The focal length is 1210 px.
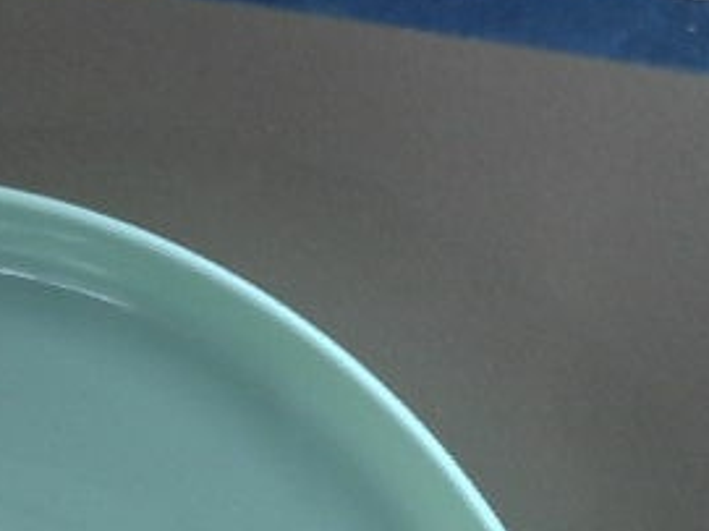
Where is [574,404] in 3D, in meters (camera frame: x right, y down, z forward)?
(0.029, 0.018, 0.158)

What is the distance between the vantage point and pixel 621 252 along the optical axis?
15.7 cm

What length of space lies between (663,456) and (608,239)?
0.030 m

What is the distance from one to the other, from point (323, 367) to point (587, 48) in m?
0.054

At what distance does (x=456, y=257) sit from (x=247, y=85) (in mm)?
36

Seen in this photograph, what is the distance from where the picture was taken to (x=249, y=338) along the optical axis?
154mm

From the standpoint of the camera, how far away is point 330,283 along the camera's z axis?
0.529ft

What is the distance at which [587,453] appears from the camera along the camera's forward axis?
15.8cm

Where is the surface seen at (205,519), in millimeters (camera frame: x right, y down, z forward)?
(-19, 33, 158)

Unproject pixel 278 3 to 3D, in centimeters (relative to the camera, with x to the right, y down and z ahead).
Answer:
(-1.0, -3.4, 16.1)

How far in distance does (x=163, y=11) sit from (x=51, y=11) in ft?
0.049

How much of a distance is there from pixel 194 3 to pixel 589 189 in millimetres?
57

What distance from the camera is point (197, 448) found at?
158 mm

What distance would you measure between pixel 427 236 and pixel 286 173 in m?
0.020

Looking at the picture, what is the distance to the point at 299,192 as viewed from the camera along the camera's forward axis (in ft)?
0.529

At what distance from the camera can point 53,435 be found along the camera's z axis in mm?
160

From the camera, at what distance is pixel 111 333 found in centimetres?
15.8

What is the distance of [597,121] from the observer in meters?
0.157
